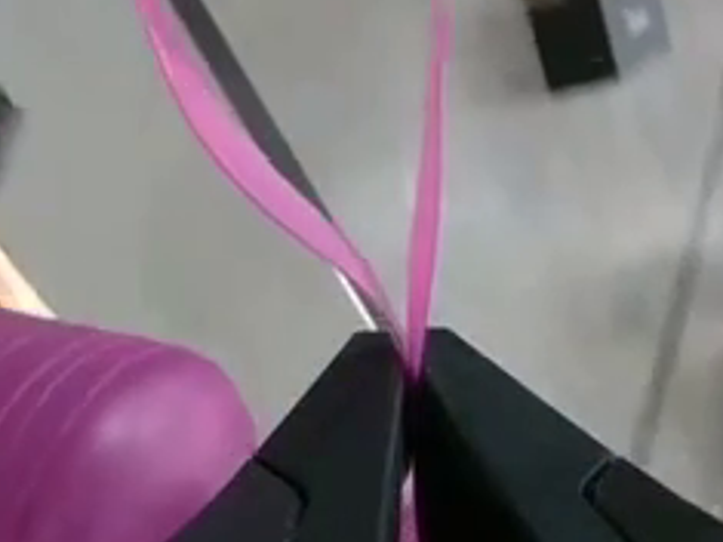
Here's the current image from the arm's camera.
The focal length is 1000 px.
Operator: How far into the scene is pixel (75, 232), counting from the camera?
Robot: ~149cm
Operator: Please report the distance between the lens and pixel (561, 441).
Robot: ~8cm
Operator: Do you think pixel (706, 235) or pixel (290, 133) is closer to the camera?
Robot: Pixel (290, 133)
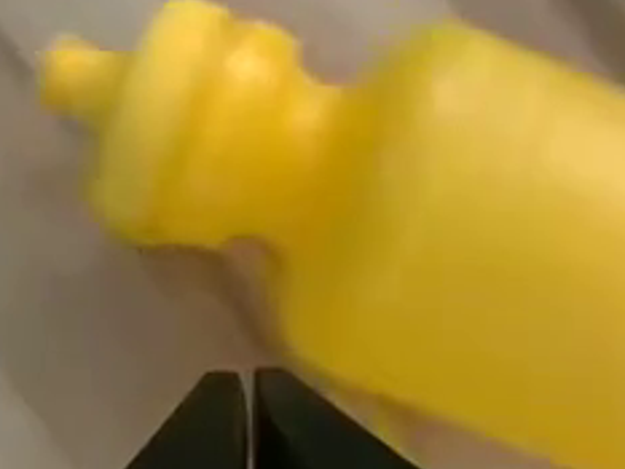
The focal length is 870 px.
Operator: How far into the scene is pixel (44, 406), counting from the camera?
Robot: ~20cm
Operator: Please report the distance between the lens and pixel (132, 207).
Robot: ~16cm
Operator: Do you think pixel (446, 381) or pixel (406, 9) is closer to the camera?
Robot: Pixel (446, 381)
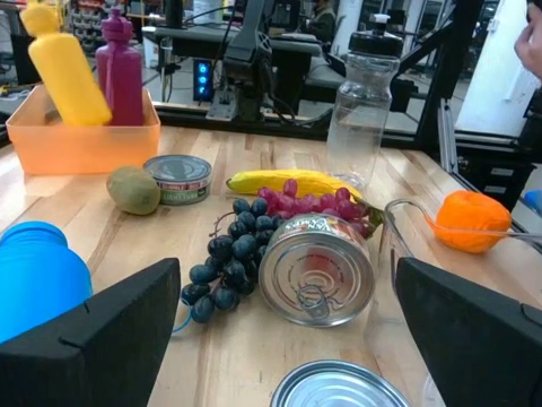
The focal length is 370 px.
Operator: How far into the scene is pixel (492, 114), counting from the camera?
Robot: ~288cm
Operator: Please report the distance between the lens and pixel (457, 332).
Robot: ~8cm
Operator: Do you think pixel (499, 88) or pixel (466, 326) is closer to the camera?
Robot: Pixel (466, 326)
